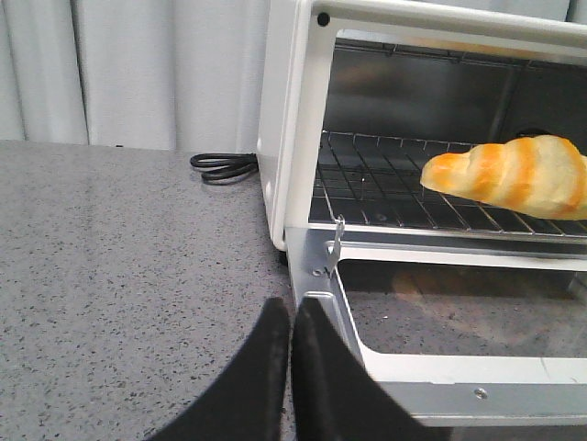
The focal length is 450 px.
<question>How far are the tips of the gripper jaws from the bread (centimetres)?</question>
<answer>approximately 25.8 cm</answer>
